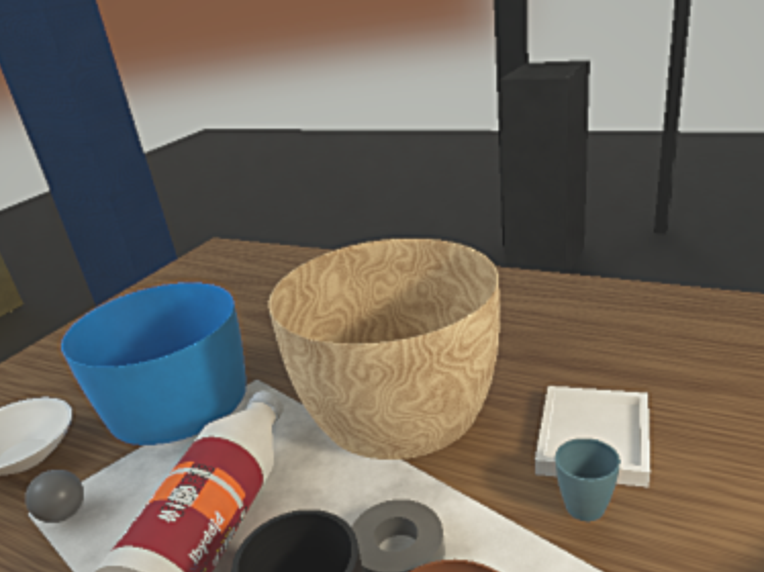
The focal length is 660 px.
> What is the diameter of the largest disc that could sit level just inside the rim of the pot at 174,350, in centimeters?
15.8 centimeters
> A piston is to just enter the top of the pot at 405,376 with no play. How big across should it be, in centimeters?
19.2 centimeters
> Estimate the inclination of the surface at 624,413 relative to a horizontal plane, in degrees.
2 degrees
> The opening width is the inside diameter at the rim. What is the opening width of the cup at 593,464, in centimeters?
4.2 centimeters
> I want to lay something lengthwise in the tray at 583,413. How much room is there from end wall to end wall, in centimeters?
8.9 centimeters
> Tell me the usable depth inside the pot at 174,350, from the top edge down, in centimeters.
9.2 centimeters
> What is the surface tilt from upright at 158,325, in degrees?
6 degrees
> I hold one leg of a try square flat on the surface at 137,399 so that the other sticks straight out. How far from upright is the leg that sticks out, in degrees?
84 degrees
